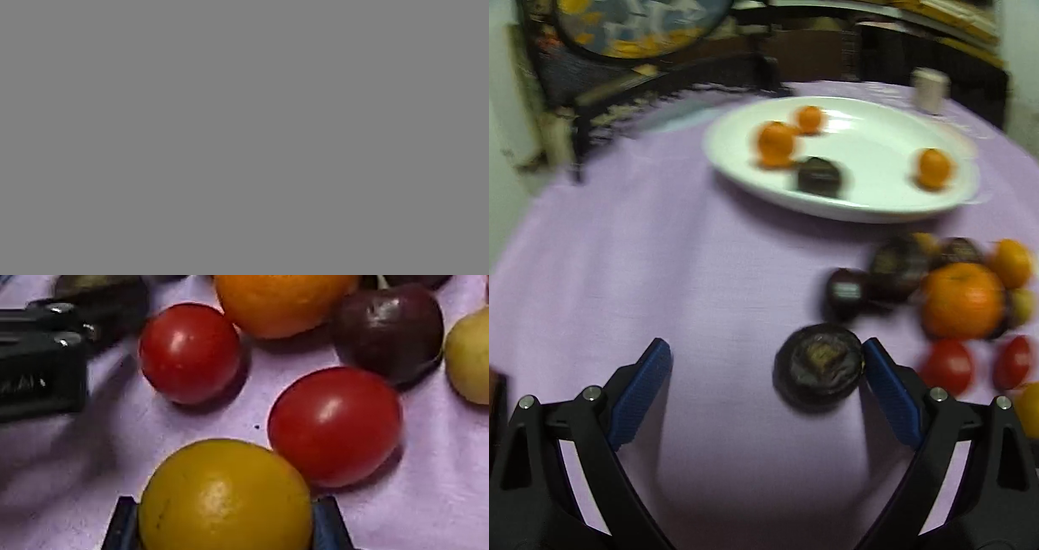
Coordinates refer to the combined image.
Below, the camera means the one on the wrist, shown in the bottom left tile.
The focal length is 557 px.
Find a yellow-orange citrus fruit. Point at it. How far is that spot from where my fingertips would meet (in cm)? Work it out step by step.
Where the fingertips would meet: at (235, 526), depth ≈ 12.9 cm
Yellow-orange citrus fruit: at (226, 522), depth ≈ 10.4 cm
Ahead = object depth - fingertip depth = 10.4 - 12.9 = -2.5 cm
Right of the fingertips ≈ -0.2 cm
Down from the fingertips ≈ -0.8 cm
Total distance = √(ahead² + right² + down²) = √((-2.5)² + (-0.2)² + (-0.8)²) = 2.6 cm
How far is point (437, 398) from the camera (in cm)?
14.1
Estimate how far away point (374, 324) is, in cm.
13.9
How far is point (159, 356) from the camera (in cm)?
15.8
